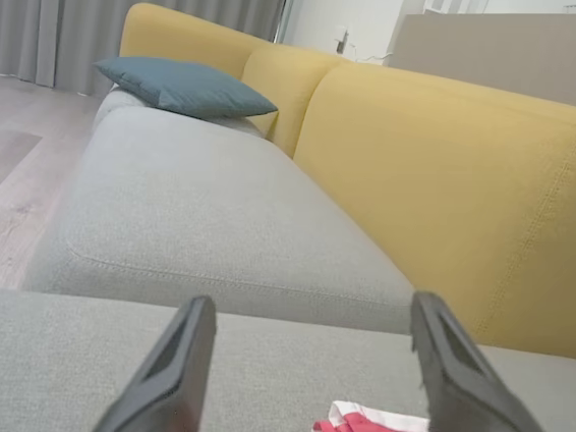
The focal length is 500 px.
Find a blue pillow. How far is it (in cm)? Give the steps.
Pixel: (182, 86)
Edge pixels: (95, 66), (275, 109)
Size in pixels = √((275 − 95)² + (109 − 66)²) = 185 px
Real size ≈ 65.1 cm
Depth = focal length × real size / size in pixels = 500 × 65.1 / 185 = 175.9 cm
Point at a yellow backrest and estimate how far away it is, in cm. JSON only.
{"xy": [494, 203], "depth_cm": 74.4}
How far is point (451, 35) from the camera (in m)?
1.519
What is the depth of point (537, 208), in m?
0.689
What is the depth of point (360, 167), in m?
1.185
